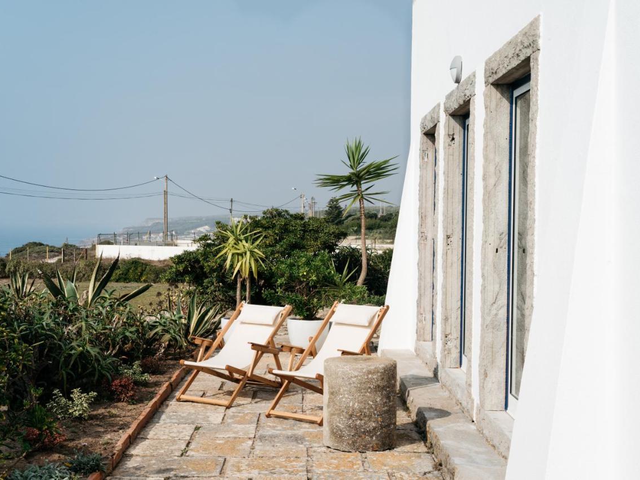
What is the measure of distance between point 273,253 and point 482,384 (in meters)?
7.91

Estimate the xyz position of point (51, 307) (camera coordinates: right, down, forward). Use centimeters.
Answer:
(-240, 60, 584)

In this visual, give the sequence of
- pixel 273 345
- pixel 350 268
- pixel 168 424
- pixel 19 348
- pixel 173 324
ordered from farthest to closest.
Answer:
1. pixel 350 268
2. pixel 173 324
3. pixel 273 345
4. pixel 168 424
5. pixel 19 348

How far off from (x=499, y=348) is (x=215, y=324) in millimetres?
4902

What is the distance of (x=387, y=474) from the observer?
401 centimetres

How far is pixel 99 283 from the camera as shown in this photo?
673 centimetres

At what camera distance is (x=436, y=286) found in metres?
6.02

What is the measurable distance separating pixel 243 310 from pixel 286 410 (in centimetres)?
134

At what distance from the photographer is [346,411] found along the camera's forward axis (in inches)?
173

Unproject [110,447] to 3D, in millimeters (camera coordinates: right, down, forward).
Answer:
(-1391, 1374, 4344)

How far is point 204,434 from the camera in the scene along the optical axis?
4.81 meters

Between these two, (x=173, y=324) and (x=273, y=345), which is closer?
(x=273, y=345)

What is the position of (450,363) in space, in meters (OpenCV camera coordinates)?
(1.10, 1.05, 5.52)

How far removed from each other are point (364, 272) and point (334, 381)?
7.01 meters

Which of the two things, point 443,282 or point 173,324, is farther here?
point 173,324

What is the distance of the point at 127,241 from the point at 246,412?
3590 cm

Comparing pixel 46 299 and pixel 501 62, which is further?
pixel 46 299

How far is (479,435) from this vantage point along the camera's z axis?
4.20m

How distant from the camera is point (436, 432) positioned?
169 inches

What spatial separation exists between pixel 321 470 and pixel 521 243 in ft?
6.19

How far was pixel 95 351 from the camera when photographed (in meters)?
5.52

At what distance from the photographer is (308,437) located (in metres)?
4.79

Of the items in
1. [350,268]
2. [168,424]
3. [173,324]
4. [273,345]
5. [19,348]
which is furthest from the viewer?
[350,268]
